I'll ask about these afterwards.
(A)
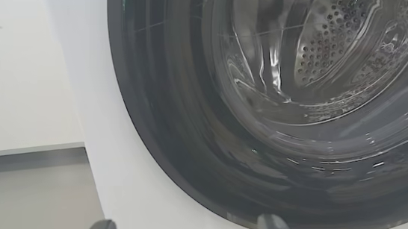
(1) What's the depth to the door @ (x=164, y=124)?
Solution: About 38.3cm
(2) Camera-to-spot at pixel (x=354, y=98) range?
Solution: About 47.6cm
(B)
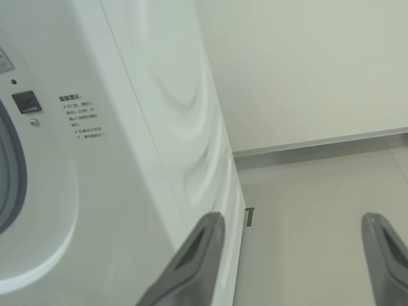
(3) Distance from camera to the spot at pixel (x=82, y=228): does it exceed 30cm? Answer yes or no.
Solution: Yes
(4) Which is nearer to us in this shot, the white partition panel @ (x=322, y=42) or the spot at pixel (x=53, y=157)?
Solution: The spot at pixel (x=53, y=157)
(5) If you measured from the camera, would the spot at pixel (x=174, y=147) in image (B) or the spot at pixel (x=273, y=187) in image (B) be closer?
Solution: The spot at pixel (x=174, y=147) in image (B)
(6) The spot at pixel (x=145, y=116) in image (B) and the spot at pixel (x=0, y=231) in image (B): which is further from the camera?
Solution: The spot at pixel (x=0, y=231) in image (B)
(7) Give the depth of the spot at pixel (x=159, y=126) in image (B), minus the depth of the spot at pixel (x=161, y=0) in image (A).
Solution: 10.1cm
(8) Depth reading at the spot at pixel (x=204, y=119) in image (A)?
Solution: About 40.0cm
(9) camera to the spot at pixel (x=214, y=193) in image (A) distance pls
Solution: About 41.9cm
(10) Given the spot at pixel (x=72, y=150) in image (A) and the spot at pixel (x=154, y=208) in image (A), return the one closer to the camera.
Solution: The spot at pixel (x=154, y=208) in image (A)
